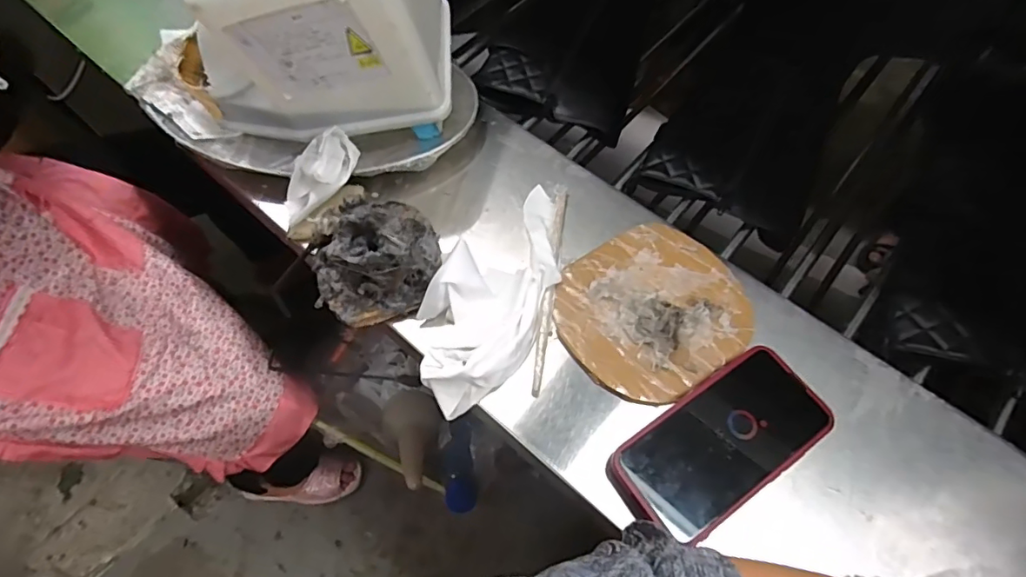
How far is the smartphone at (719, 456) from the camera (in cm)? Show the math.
Edges: (634, 517), (799, 376)
Real size parallel to the image plane ≈ 15.9 cm
Size in pixels = √((799 − 634)² + (517 − 376)²) = 217 px
Focal length ≈ 520 px
Depth = focal length × real size ÷ size in pixels = 520 × 15.9 ÷ 217 = 38.1 cm
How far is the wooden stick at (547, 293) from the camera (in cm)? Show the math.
Edges: (563, 189), (535, 397)
Real size parallel to the image plane ≈ 18.1 cm
Size in pixels = √((563 − 535)² + (397 − 189)²) = 210 px
Depth = focal length × real size ÷ size in pixels = 520 × 18.1 ÷ 210 = 44.8 cm
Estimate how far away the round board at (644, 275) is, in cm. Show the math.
Edges: (579, 366), (722, 260)
Real size parallel to the image plane ≈ 14.7 cm
Size in pixels = √((722 − 579)² + (366 − 260)²) = 178 px
Depth = focal length × real size ÷ size in pixels = 520 × 14.7 ÷ 178 = 42.9 cm
